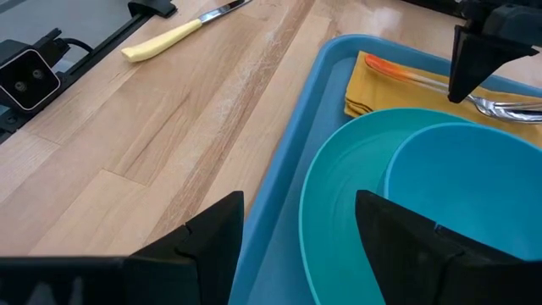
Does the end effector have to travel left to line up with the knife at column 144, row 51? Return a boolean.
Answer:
True
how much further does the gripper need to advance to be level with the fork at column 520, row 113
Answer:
Close to 208 mm.
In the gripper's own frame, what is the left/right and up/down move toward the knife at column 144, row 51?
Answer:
The gripper should go 153 mm to the left and 56 mm up.
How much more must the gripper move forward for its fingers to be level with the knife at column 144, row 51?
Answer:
The knife at column 144, row 51: 230 mm.
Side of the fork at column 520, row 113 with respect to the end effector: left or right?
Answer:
Pretty sure it's right.
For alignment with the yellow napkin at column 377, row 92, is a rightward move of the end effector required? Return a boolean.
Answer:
True
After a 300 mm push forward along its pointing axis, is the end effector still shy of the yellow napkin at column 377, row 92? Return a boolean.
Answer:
False
